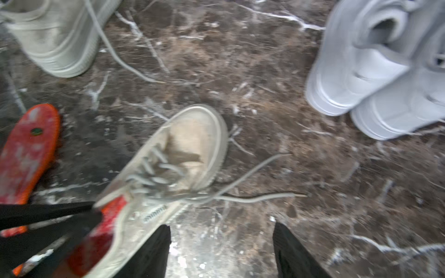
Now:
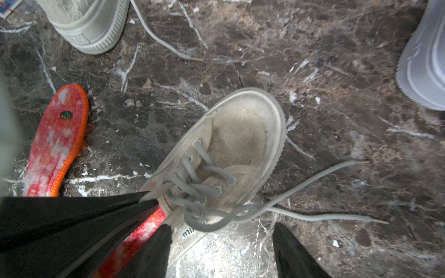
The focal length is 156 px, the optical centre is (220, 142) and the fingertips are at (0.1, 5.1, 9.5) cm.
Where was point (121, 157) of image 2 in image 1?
[92, 166]
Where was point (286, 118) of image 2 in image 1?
[230, 125]
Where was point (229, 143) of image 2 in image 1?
[181, 146]
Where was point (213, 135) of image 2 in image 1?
[170, 141]
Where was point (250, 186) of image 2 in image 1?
[199, 177]
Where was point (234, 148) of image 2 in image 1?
[185, 150]
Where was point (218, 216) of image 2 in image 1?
[173, 201]
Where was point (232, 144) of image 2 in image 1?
[184, 147]
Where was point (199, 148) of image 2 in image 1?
[156, 150]
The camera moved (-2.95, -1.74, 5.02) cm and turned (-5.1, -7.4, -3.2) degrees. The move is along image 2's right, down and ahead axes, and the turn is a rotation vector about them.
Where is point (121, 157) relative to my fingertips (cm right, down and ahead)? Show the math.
Match in image 1: (92, 166)
Lens distortion: small
Without the rotation = (92, 166) rotated by (5.1, 7.4, 3.2) degrees = (123, 144)
Parallax in y = 144 - 157 = -13 px
Pixels from centre = 144 - 142 = 2 px
Depth = (focal length * move down - pixels from centre * move ahead) / parallax = (156 * (-1.74) - 2 * 5.02) / (-13) = (-271.44 - 10.04) / (-13) = -281.48 / (-13) = 21.7 cm
Right of the camera: about -13.7 cm
Down from the camera: about 1.9 cm
From the fingertips = (right, down, depth) - fingertips = (-13.7, 1.9, 21.7) - (0.1, 5.1, 9.5) = (-13.8, -3.2, 12.2) cm
Between the fingers? no
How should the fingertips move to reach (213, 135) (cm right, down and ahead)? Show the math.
Match in image 1: (170, 141)
Lens distortion: small
Without the rotation = (170, 141) rotated by (5.1, 7.4, 3.2) degrees = (192, 125)
Parallax in x = 192 - 213 = -21 px
Pixels from centre = 192 - 220 = -28 px
Depth = (focal length * move right - pixels from centre * move ahead) / parallax = (156 * (-2.95) - (-28) * 5.02) / (-21) = (-460.2 - (-140.56)) / (-21) = -319.64 / (-21) = 15.2 cm
Right of the camera = (x - centre x) * depth / focal length = (213 - 220) * 15.2 / 156 = -0.7 cm
Down from the camera = (y - centre y) * depth / focal length = (135 - 142) * 15.2 / 156 = -0.7 cm
From the fingertips = (right, down, depth) - fingertips = (-0.7, -0.7, 15.2) - (0.1, 5.1, 9.5) = (-0.8, -5.8, 5.7) cm
Between the fingers? no
